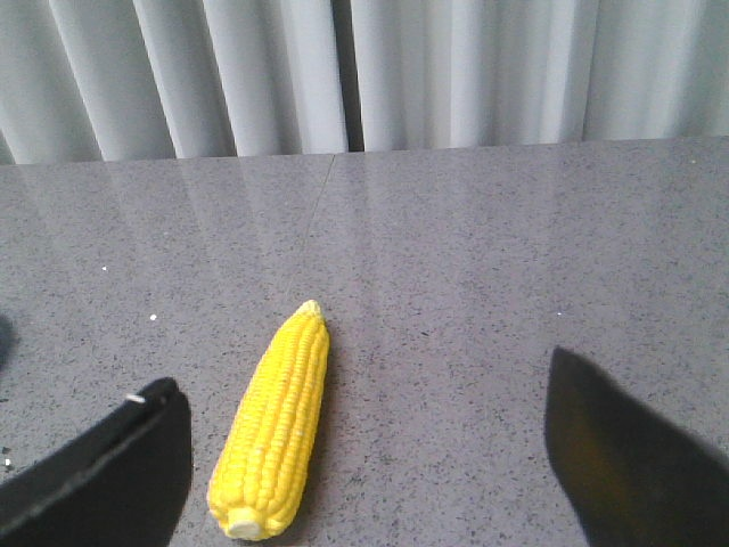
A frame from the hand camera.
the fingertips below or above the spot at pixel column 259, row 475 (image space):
Above.
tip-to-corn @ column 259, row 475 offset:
Left 2 inches, then down 5 inches, then forward 5 inches.
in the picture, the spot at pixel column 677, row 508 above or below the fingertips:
Below.
